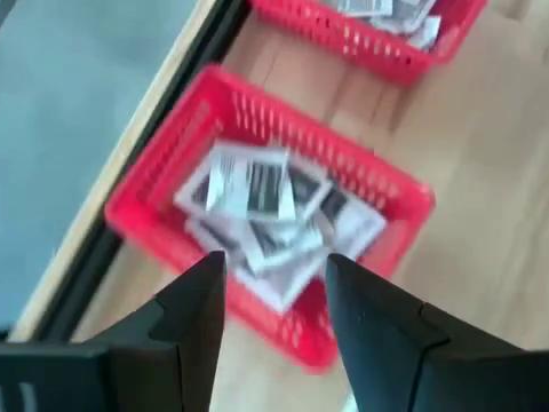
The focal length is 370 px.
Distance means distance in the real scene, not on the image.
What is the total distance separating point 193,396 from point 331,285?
4.8cm

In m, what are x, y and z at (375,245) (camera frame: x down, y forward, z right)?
(0.023, 0.218, 0.058)

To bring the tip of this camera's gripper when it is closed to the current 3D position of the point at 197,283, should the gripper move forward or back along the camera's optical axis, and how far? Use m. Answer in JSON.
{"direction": "back", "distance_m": 0.029}

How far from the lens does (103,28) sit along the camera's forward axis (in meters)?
0.888

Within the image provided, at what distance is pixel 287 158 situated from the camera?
0.763ft

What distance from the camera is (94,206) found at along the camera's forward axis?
0.820ft

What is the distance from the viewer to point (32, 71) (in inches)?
34.87

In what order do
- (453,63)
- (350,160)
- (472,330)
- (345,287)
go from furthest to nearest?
(453,63)
(350,160)
(345,287)
(472,330)

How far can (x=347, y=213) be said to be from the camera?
22.9 centimetres

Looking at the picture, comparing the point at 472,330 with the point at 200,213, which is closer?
the point at 472,330

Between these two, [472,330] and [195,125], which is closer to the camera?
[472,330]

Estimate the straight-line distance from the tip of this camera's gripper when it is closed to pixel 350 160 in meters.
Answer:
0.118

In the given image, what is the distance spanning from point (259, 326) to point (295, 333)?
0.019 meters

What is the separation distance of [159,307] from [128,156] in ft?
0.683

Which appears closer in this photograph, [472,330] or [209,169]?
[472,330]

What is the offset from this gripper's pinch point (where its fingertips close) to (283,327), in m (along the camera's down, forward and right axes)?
(0.044, 0.086, 0.002)

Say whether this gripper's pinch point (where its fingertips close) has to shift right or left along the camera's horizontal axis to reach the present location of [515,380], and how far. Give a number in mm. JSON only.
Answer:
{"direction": "right", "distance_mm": 26}

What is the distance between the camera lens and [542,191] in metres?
0.237

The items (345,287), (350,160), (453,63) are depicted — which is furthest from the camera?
(453,63)

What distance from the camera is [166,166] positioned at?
228mm

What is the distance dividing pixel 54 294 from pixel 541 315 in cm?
30.3

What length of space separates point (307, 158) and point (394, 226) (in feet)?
0.214

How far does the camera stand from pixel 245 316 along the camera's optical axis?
7.44 inches

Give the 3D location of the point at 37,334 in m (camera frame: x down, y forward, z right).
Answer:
(0.085, 0.232, -0.157)

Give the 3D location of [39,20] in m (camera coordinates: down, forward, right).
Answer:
(-0.485, 0.921, -0.613)

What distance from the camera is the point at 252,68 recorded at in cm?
26.8

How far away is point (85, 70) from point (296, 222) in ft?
2.844
